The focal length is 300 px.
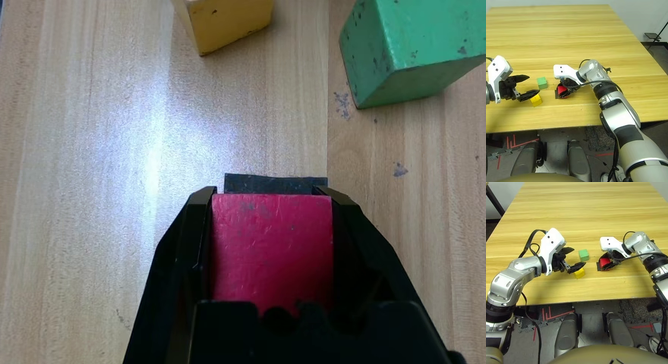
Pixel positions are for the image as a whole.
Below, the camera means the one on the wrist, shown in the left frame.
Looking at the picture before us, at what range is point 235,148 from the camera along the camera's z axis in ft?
0.495

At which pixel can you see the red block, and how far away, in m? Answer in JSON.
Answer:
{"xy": [270, 247], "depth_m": 0.103}

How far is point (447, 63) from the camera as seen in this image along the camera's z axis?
4.64 inches

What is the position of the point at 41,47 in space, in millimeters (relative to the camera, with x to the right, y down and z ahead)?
(-107, -73, 160)

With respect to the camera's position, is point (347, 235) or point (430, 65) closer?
point (347, 235)

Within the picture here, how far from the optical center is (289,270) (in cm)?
10.1

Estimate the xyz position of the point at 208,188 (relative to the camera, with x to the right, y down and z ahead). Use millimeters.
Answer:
(-12, 3, 121)

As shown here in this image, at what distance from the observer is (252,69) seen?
15.5 centimetres

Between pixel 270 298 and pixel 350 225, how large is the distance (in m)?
0.036

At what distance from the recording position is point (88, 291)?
14.2cm

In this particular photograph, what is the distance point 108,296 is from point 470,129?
0.194 m

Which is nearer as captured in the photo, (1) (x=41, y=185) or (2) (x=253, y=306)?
(2) (x=253, y=306)

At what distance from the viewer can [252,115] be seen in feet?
0.500

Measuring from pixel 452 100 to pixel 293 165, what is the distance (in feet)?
0.285

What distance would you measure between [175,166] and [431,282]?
0.134 metres

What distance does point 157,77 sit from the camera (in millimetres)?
156

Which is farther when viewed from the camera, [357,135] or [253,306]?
[357,135]

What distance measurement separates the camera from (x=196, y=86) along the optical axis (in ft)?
0.509
